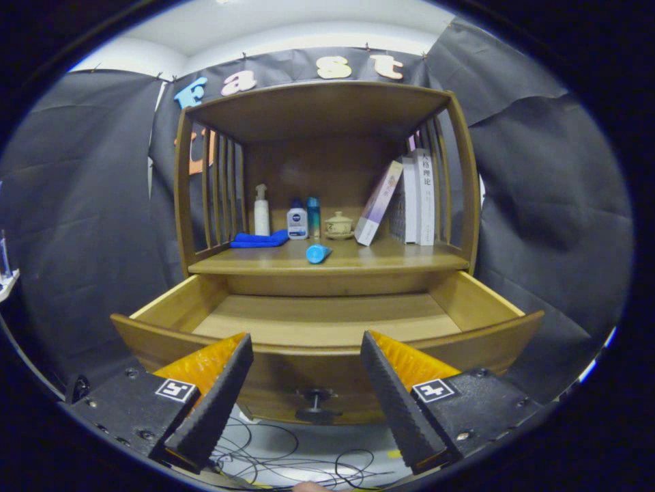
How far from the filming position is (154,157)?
83.1cm

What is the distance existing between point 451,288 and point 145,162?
1.407 metres

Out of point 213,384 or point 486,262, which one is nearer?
point 213,384

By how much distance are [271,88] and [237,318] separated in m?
0.518

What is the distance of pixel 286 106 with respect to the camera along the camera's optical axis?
0.388m

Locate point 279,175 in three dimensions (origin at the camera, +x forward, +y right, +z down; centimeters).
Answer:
(65.3, -14.9, -25.5)

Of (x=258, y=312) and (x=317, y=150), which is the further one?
(x=317, y=150)

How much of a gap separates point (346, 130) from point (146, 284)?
1.162 metres

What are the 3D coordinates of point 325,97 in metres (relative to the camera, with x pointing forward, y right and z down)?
(0.357, 0.003, -0.356)

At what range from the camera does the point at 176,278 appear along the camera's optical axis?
0.992 metres

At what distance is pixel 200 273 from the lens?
0.369 meters

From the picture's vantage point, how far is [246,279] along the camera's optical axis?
46.5 centimetres

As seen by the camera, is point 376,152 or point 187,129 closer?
point 187,129

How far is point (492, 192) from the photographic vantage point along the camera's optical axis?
0.792m

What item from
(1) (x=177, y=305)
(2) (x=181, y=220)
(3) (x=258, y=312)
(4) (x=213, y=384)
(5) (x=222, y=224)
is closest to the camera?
(4) (x=213, y=384)

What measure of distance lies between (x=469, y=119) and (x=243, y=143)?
106.9cm

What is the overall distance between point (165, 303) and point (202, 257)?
0.568 feet

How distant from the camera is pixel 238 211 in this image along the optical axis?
24.98 inches

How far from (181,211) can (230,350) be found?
343 mm

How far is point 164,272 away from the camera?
947 mm

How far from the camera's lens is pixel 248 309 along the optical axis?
16.25 inches

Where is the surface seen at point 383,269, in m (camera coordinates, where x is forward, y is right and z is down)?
(0.341, 0.089, 0.042)

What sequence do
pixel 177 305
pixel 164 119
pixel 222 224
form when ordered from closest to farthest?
1. pixel 177 305
2. pixel 222 224
3. pixel 164 119
